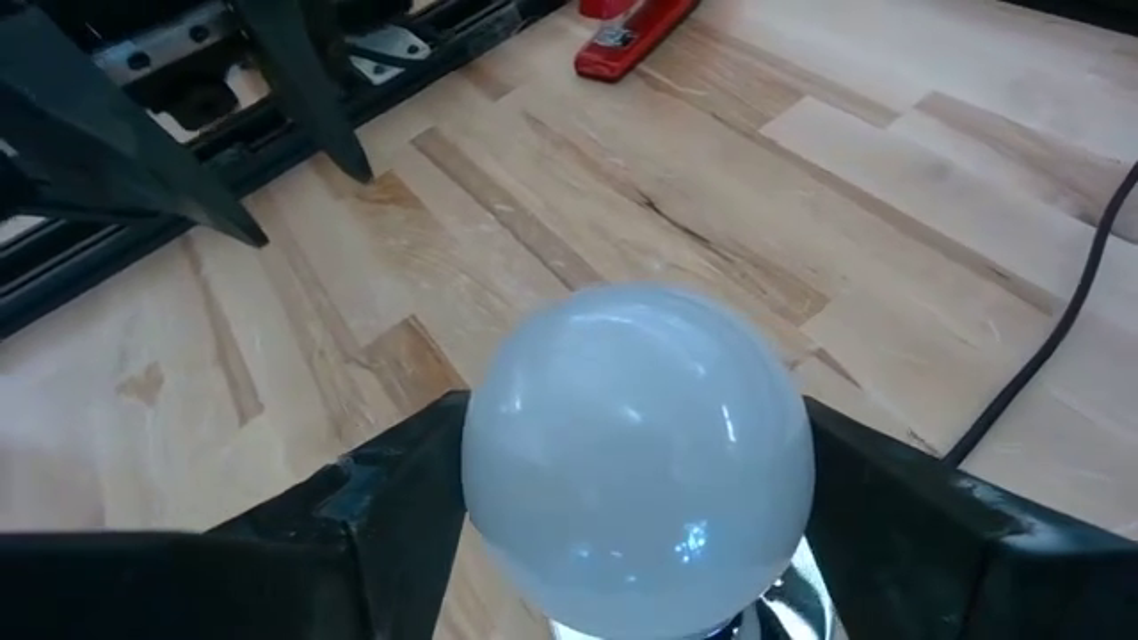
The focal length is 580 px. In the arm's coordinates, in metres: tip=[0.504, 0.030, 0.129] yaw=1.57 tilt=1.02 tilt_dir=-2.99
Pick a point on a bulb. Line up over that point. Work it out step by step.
Bulb: pixel (637, 452)
Going straight down, the gripper lands at: (632, 419)
Offset right in the image ~ 0.005 m
Offset up in the image ~ -0.019 m
Image right, in the arm's axes = (cos(yaw), sin(yaw)) = (cos(1.57), sin(1.57)) = (0.001, 1.000)
Image up, in the arm's axes = (-sin(yaw), cos(yaw)) = (-1.000, 0.001)
Move = offset right * image right + offset up * image up = 0.005 * (0.001, 1.000) + (-0.019) * (-1.000, 0.001) = (0.019, 0.005) m
Target = tip + move = (0.504, 0.030) + (0.019, 0.005) = (0.523, 0.035) m
Distance to move = sqrt(0.019**2 + 0.005**2) = 0.01965 m
Lined up before moving (within 0.02 m)? 0.01965 < 0.02, so yes
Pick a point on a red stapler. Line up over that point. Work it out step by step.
Red stapler: pixel (614, 59)
Going straight down, the gripper lands at: (632, 419)
Offset right in the image ~ -0.012 m
Offset up in the image ~ 0.318 m
Image right, in the arm's axes = (cos(yaw), sin(yaw)) = (cos(1.57), sin(1.57)) = (0.001, 1.000)
Image up, in the arm's axes = (-sin(yaw), cos(yaw)) = (-1.000, 0.001)
Move = offset right * image right + offset up * image up = -0.012 * (0.001, 1.000) + 0.318 * (-1.000, 0.001) = (-0.318, -0.012) m
Target = tip + move = (0.504, 0.030) + (-0.318, -0.012) = (0.186, 0.018) m
Distance to move = sqrt((-0.318)**2 + (-0.012)**2) = 0.318 m
Lined up before moving (within 0.02 m)? 0.318 >= 0.02, so no
